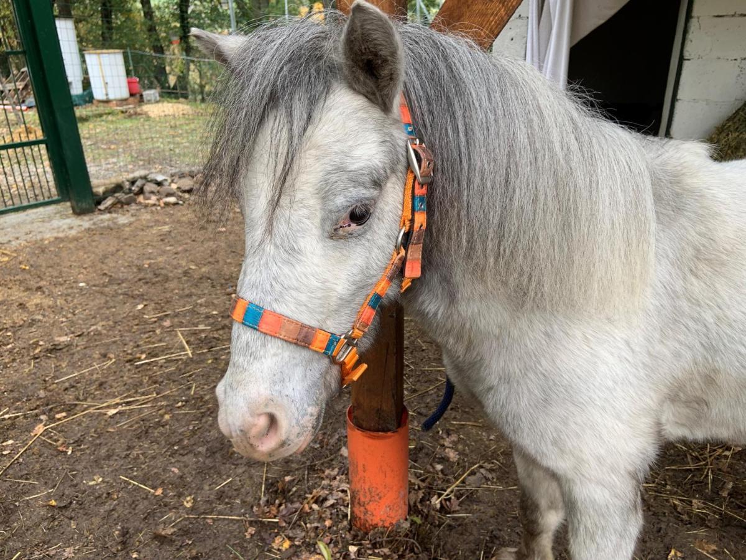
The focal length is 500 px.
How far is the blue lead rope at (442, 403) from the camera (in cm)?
209.8
